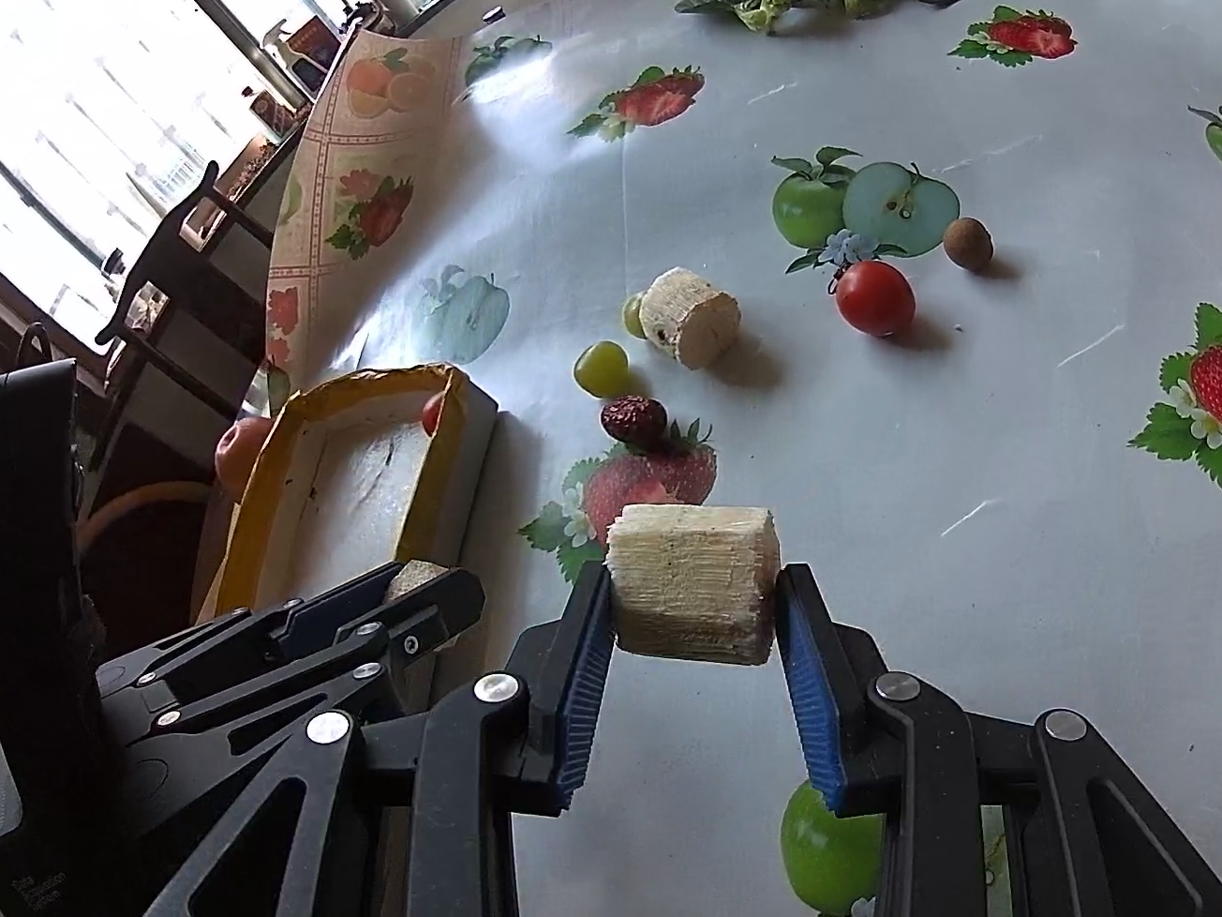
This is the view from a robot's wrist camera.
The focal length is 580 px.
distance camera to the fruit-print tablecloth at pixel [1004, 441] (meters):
0.18
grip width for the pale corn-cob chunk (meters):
0.03
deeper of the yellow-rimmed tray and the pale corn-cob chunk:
yellow-rimmed tray
